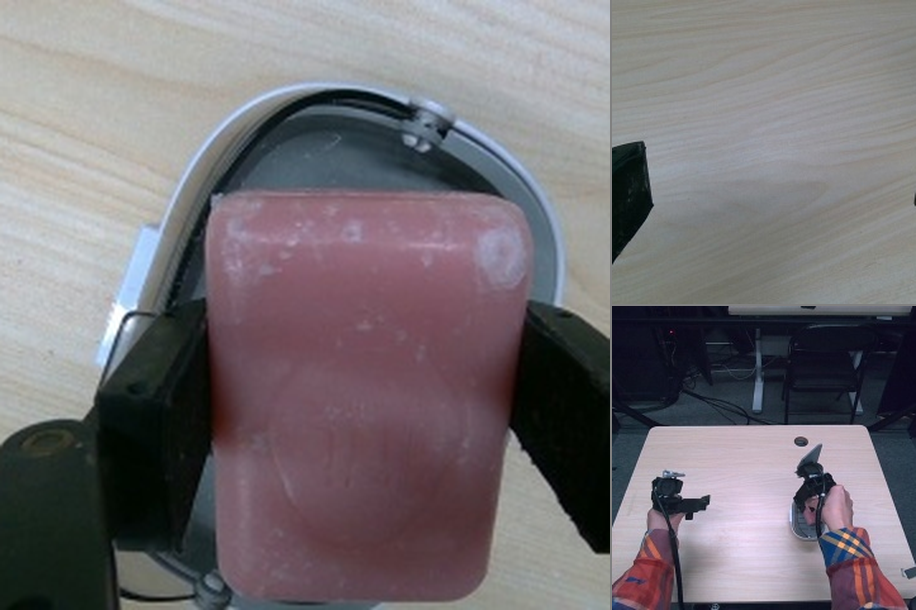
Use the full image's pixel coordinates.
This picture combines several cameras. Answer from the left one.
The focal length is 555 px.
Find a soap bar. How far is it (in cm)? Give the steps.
Position in the image: (359, 392)
Edges: (214, 396), (509, 396)
Size in pixels = 509 - 214 = 295 px
Actual size ≈ 4.5 cm
Distance from the camera = focal length * actual size / size in pixels = 555 * 4.5 / 295 = 8.5 cm
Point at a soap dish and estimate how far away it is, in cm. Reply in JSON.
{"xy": [194, 214], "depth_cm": 15.0}
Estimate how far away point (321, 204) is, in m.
0.082
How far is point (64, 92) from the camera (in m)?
0.158
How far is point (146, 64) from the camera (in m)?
0.157
